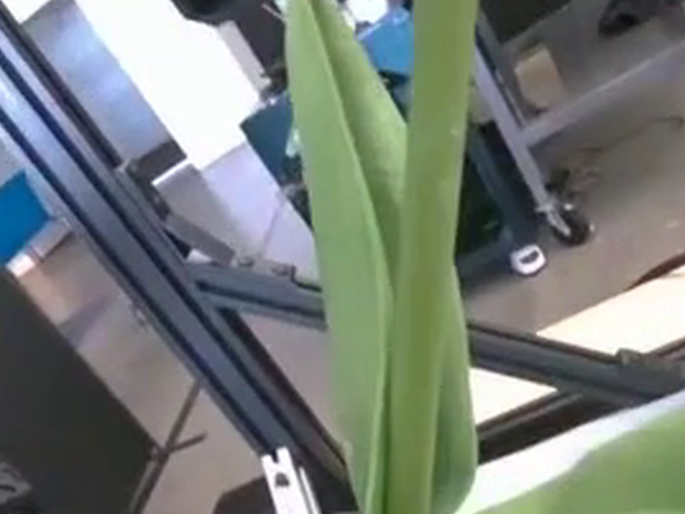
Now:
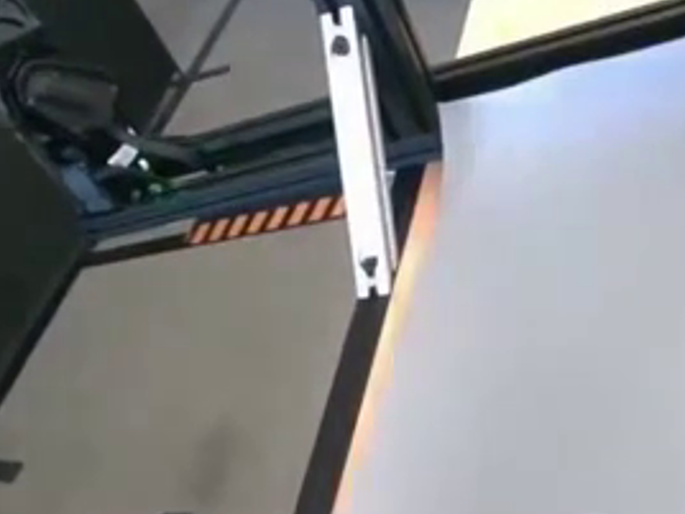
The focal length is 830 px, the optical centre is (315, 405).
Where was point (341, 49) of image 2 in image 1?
[282, 483]
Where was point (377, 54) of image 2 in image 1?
[315, 479]
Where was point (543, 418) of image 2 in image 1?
out of view
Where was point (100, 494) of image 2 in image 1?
out of view
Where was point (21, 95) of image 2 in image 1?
out of view
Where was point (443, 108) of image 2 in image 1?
hidden
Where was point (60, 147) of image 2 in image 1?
out of view
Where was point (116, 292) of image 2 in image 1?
out of view
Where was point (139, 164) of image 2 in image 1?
out of view
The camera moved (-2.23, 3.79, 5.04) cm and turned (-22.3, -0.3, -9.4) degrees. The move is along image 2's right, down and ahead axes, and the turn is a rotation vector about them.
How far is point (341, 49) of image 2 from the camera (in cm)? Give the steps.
In image 1: (282, 483)
Lens distortion: small
Without the rotation = (282, 483) rotated by (22.3, 0.3, 9.4) degrees = (300, 147)
Shift in y = 147 − 49 = 98 px
Pixels from centre = 147 − 405 = -258 px
Depth = (focal length × move down − pixels from centre × move ahead) / shift = (830 × 3.79 − (-258) × 5.04) / 98 = (3145.7 − (-1300.32)) / 98 = 4446.02 / 98 = 45.4 cm
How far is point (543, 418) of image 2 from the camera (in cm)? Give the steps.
In image 1: out of view, so can't triangulate
Depth by eye ≈ 35.0 cm
